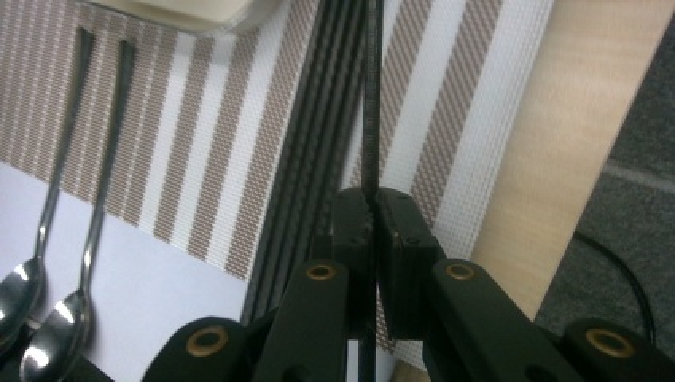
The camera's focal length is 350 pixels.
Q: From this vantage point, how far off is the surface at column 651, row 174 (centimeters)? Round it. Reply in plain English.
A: The camera is 61 cm from the surface at column 651, row 174.
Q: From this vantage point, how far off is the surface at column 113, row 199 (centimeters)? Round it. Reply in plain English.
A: The camera is 18 cm from the surface at column 113, row 199.
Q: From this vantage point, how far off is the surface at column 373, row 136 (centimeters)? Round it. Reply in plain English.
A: The camera is 10 cm from the surface at column 373, row 136.
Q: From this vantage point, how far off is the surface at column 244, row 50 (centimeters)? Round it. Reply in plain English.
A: The camera is 15 cm from the surface at column 244, row 50.
